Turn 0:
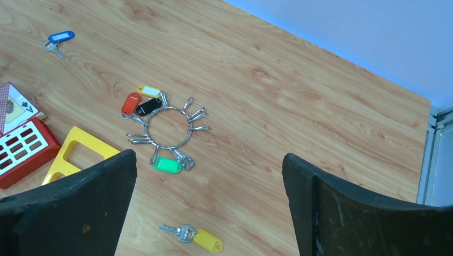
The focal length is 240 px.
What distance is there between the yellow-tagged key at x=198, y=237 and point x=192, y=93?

approx 26 centimeters

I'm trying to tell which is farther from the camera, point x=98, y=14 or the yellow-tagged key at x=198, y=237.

Point x=98, y=14, it's more distant.

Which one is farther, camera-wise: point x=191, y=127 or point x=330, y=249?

Point x=191, y=127, it's more distant.

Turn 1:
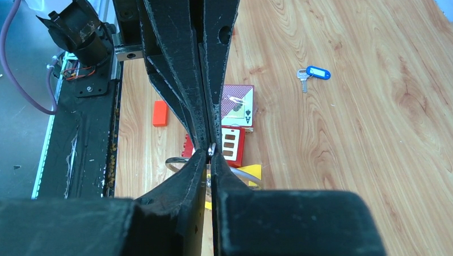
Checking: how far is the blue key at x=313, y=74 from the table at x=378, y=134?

They're about 16 centimeters apart.

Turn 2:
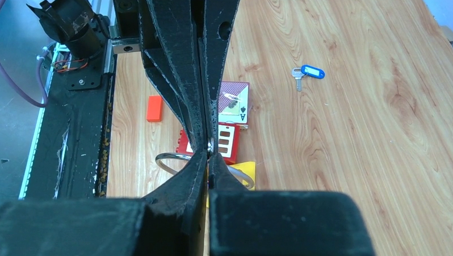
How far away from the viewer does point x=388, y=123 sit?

45 centimeters from the camera.

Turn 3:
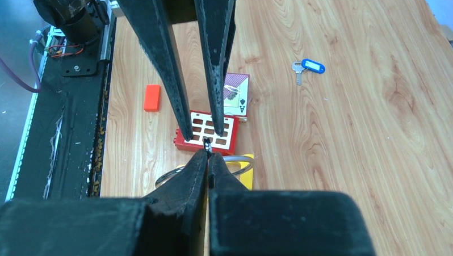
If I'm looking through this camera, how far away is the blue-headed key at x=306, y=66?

About 48 centimeters.

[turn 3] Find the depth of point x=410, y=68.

50 centimeters.

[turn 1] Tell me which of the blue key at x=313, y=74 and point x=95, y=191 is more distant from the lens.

The blue key at x=313, y=74, I'd say.

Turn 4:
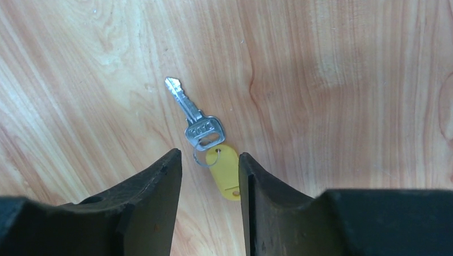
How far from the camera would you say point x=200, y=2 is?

13 centimeters or so.

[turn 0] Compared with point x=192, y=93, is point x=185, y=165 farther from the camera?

no

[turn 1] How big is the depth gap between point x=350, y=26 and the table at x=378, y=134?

By about 11 centimeters.

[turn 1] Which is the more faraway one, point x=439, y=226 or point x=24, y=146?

Point x=24, y=146 lies farther out.

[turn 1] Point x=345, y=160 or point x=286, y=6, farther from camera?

Point x=286, y=6, I'd say.

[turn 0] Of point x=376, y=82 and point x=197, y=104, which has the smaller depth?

Point x=197, y=104, it seems.

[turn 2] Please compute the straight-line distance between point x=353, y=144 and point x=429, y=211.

roughly 15 centimeters

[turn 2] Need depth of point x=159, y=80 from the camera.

I'd say 17 centimeters.

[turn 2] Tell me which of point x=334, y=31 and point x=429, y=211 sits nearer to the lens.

Point x=429, y=211 sits closer.

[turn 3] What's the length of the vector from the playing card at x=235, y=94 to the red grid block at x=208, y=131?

About 9 centimeters apart.

